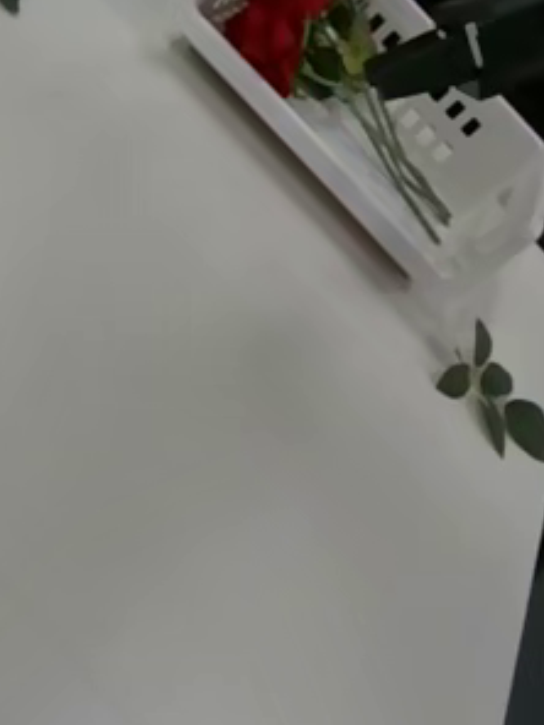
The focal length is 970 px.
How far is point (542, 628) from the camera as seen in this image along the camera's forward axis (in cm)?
222.6

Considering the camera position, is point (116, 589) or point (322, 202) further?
point (322, 202)

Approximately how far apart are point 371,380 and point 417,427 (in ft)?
0.173

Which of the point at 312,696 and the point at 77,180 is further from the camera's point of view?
the point at 77,180

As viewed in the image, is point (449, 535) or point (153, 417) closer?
point (153, 417)

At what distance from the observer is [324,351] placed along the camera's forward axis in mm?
721

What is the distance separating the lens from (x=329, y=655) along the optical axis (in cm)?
55.4

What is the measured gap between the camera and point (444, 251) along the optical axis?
95.2 cm

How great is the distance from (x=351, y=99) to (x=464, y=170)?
5.62 inches

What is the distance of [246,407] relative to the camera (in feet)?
2.036

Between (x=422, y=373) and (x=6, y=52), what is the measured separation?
0.414m

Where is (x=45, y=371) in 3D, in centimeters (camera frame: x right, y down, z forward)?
(-12.3, 0.4, 51.7)

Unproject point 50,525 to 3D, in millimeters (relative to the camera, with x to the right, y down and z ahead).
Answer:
(-107, 79, 465)

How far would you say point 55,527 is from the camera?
46.6 centimetres

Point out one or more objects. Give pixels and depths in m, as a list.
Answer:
- red flowers (302, 3): 0.854 m

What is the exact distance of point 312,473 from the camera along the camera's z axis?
632 mm

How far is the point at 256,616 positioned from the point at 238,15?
54.6 cm

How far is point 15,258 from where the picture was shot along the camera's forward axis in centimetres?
54.5
